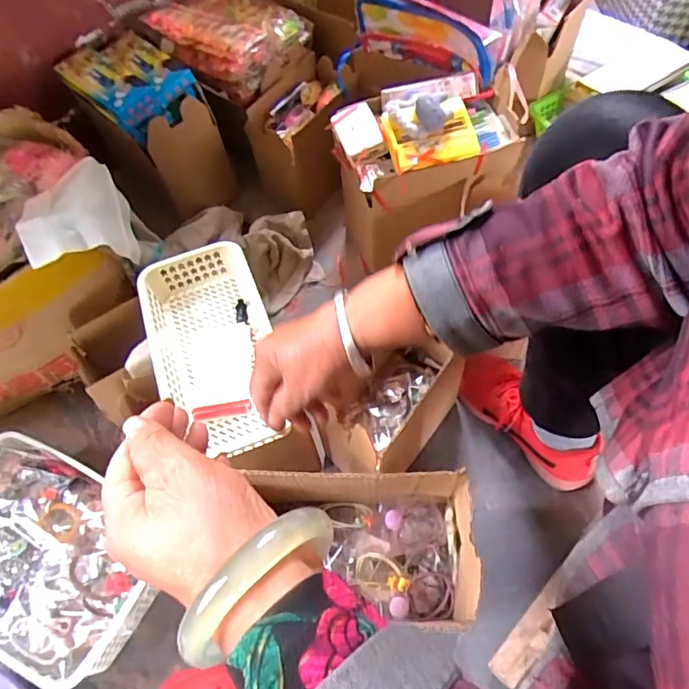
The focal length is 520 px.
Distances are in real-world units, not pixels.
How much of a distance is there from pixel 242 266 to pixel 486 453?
411mm

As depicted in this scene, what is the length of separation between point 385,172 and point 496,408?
36.7 centimetres

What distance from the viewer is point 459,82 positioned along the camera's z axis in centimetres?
73.8

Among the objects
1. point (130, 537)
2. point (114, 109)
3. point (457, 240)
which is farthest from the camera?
point (114, 109)

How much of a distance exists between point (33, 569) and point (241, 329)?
36.0 cm

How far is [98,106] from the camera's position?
32.49 inches

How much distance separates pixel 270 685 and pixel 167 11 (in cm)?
108.8

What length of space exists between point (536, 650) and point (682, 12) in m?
1.147

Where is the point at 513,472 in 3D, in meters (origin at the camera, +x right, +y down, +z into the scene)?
(0.229, 0.173, 0.708)

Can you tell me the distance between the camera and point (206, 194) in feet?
3.207

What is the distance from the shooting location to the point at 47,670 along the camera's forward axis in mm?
554

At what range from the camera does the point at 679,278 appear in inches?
12.02

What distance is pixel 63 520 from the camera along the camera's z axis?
62.4cm

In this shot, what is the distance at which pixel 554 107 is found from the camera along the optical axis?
994mm

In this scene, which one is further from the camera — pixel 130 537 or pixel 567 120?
pixel 567 120

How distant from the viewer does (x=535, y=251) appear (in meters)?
0.322

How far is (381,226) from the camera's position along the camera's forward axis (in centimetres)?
77.7

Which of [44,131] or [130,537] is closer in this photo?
[130,537]

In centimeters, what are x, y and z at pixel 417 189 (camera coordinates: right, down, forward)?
(10.2, -21.7, 72.9)

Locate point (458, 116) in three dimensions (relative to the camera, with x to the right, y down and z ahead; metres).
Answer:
(0.158, -0.315, 0.721)

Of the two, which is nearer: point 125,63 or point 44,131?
point 44,131

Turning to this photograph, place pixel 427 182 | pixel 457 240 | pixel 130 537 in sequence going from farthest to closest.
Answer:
pixel 427 182, pixel 457 240, pixel 130 537

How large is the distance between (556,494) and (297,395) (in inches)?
18.49
